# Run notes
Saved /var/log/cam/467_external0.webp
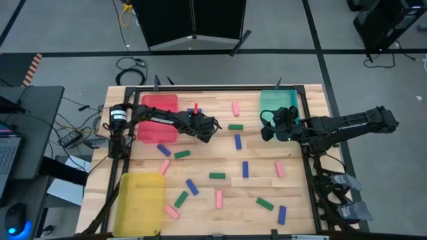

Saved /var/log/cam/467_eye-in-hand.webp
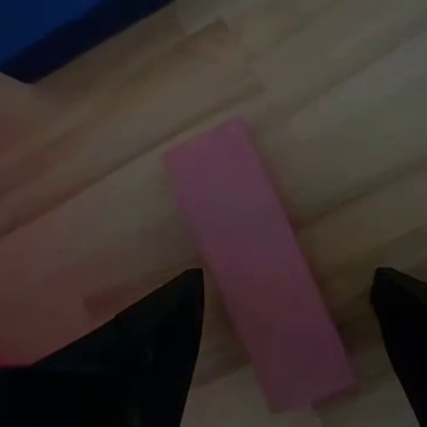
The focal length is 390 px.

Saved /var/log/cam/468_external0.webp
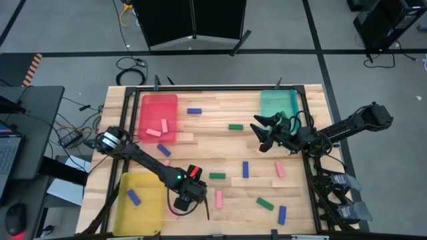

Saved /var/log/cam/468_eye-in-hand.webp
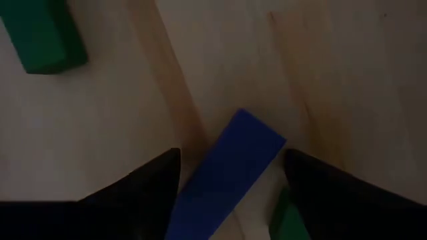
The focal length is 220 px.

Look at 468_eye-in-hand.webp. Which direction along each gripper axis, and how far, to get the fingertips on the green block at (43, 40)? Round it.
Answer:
9 centimetres to the left / 6 centimetres up / 1 centimetre forward
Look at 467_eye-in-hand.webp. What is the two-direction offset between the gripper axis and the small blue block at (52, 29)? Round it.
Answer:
7 centimetres to the left / 7 centimetres up
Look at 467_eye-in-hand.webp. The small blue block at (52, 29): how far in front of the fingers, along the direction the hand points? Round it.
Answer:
2 centimetres
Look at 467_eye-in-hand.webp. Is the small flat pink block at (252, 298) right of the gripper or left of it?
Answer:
left
